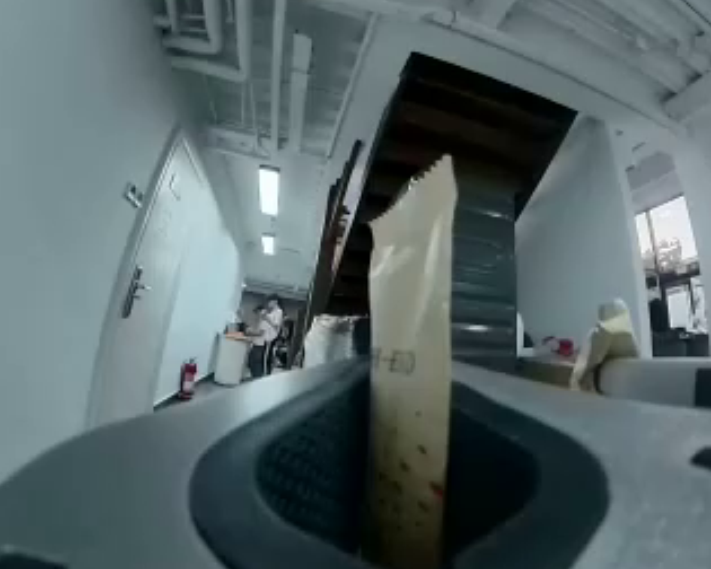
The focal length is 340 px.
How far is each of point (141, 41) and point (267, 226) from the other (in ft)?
10.578

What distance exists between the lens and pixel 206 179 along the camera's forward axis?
2797 mm

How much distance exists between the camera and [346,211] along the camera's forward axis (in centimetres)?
296.4

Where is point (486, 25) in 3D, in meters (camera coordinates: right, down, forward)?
(0.643, -1.247, 1.277)

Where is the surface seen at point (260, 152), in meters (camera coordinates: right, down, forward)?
(-0.816, -1.077, 2.670)

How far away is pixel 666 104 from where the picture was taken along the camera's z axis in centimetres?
170.4

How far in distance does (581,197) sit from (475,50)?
4.189 feet

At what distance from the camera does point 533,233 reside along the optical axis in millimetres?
2473

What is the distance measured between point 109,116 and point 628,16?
2.804 meters

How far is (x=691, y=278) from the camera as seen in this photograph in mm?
2797

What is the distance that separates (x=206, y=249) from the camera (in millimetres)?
3459

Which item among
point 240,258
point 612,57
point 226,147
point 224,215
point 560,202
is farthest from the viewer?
point 240,258

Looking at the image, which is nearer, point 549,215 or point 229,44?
point 229,44

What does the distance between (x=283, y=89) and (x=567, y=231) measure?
2.159 meters

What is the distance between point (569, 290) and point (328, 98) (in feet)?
7.074

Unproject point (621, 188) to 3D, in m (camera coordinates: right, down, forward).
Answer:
(1.627, -0.507, 1.669)

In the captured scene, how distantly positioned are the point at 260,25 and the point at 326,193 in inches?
73.26

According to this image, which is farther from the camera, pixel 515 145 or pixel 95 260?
pixel 515 145

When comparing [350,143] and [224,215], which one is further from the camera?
[224,215]

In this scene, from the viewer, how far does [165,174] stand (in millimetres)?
2028

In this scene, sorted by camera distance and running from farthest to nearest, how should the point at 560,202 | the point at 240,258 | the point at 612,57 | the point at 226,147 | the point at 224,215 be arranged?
1. the point at 240,258
2. the point at 224,215
3. the point at 226,147
4. the point at 560,202
5. the point at 612,57

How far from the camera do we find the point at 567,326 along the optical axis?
204.3 centimetres

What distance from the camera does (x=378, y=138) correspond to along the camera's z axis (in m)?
2.042
